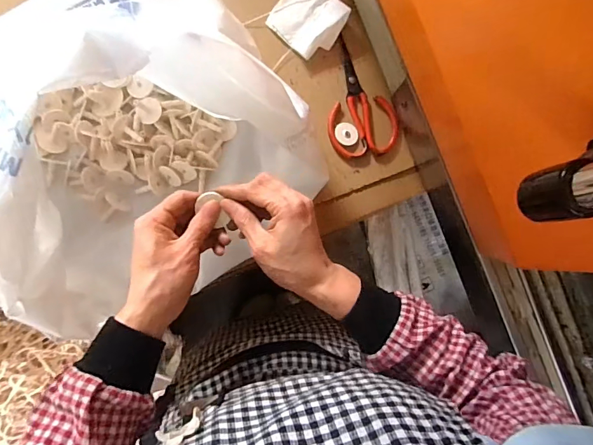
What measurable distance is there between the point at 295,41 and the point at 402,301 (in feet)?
1.478

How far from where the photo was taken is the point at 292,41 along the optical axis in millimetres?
672

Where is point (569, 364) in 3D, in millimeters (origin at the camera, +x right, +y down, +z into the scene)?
(395, 205, 581)

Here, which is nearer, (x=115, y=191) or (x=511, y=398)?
(x=511, y=398)

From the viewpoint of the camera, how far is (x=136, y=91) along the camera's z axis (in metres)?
0.618

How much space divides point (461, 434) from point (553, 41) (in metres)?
0.274

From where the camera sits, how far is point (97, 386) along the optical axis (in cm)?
33.5

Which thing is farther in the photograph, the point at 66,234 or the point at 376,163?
the point at 376,163

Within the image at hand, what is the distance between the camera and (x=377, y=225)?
1.100m

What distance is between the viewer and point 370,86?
0.683 m

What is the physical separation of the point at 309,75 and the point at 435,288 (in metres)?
0.969

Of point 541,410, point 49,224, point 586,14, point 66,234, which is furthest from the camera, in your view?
point 66,234

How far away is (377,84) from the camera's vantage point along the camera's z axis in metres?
0.680

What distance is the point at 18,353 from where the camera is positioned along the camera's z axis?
1039mm

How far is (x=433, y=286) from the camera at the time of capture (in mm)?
1407

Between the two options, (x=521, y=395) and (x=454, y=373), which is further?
(x=454, y=373)

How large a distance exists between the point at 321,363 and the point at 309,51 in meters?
0.466

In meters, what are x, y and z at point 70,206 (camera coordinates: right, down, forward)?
(-0.311, -0.021, 0.612)

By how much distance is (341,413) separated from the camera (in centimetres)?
29.9

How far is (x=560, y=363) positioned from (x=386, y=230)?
0.550 meters

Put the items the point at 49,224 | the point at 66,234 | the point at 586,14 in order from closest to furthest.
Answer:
the point at 586,14
the point at 49,224
the point at 66,234

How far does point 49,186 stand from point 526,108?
0.593 meters

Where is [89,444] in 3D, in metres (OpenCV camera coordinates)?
(-0.154, 0.167, 0.320)
